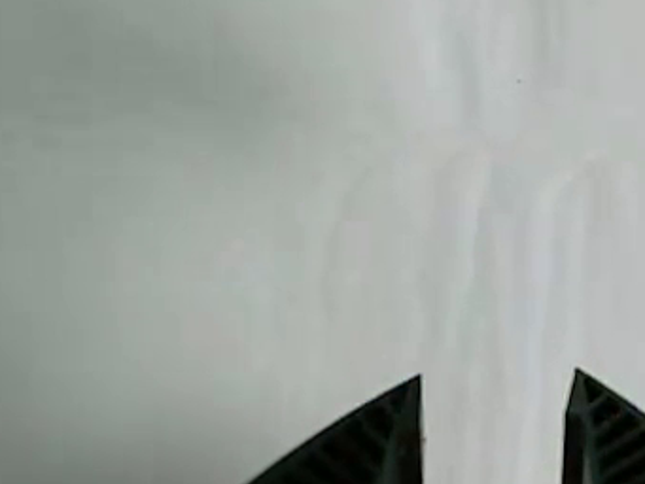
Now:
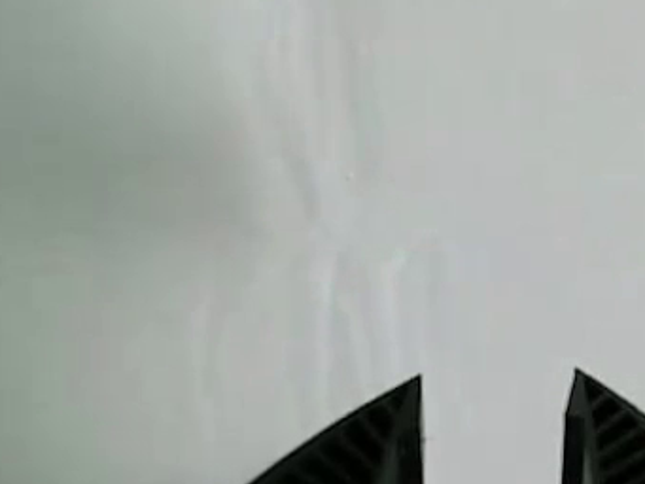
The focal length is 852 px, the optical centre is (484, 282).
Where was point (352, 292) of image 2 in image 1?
[505, 209]
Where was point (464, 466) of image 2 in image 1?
hidden
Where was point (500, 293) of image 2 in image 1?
out of view
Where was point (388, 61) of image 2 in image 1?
out of view
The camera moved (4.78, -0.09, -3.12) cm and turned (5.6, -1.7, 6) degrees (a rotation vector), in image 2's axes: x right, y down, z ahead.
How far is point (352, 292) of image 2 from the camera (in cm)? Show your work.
Same point in image 1: (505, 209)
Lens distortion: small
Corrected for the turn = (505, 209) rotated by (-5.6, 1.7, -6) degrees = (527, 289)
Parallax in x = 527 - 352 = 175 px
Pixels from centre = 527 - 484 = 43 px
Depth = (focal length × move right - pixels from centre × move ahead) / parallax = (852 × 4.78 - 43 × (-3.12)) / 175 = (4072.56 - (-134.16)) / 175 = 4206.72 / 175 = 24.0 cm
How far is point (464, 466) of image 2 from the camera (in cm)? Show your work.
Same point in image 1: hidden, so can't triangulate
Depth ≈ 24.7 cm
